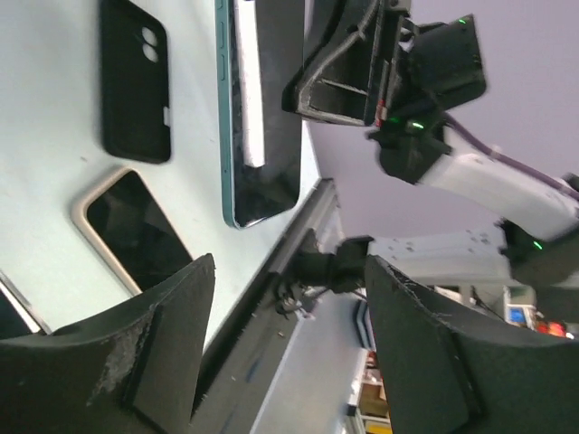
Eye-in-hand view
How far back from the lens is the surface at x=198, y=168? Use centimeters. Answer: ~42.7 cm
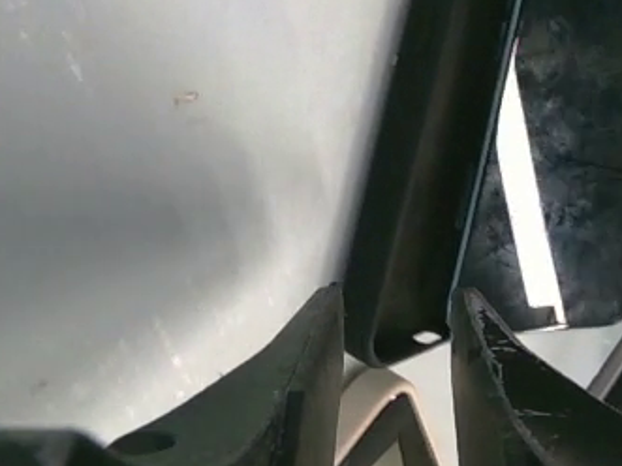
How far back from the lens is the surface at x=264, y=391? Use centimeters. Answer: ~9.3 cm
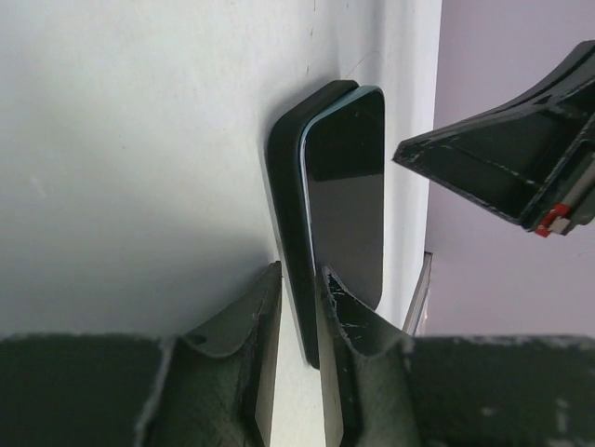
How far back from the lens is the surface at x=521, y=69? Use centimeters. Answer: ~46.9 cm
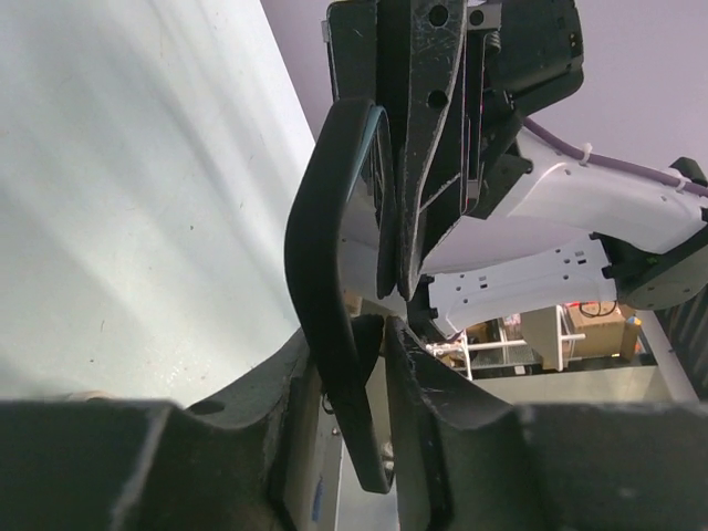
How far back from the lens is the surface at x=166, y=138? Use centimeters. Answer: ~30.6 cm
